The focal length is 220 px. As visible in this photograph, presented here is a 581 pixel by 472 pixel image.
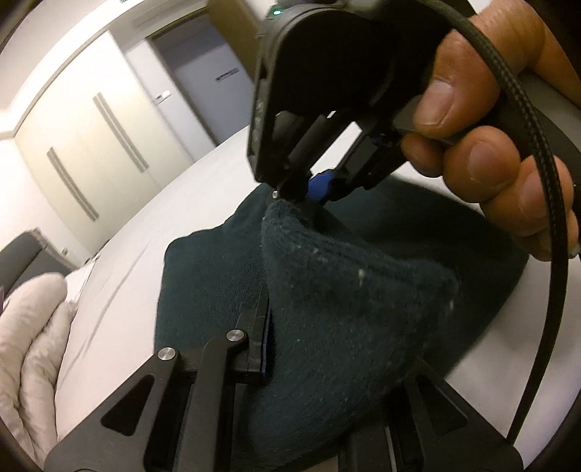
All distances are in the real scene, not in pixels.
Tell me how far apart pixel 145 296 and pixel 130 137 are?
5.781 feet

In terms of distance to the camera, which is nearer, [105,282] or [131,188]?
[105,282]

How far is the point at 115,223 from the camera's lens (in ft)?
5.05

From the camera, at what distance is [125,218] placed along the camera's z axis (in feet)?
5.19

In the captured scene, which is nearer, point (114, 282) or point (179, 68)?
point (114, 282)

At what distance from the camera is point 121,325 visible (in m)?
0.33

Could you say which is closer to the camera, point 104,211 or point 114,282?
point 114,282

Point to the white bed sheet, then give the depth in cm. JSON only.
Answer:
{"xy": [119, 290], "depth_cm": 44.5}

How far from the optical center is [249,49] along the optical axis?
4.760 ft

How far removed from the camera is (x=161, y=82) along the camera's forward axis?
1496 millimetres

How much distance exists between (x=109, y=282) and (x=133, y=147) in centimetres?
149.1

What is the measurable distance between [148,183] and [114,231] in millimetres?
536

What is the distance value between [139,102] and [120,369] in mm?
2017

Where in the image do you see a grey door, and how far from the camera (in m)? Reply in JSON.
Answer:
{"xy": [203, 83], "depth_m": 1.913}

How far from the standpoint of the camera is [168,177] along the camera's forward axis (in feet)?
5.70

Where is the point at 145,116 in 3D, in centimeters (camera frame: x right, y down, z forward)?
(-119.1, -103.0, 142.9)

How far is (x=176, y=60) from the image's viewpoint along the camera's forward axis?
5.348 ft

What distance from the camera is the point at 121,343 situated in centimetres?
29.0

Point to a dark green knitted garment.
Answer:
(203, 276)

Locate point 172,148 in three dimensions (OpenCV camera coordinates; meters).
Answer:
(-0.994, -0.785, 1.687)
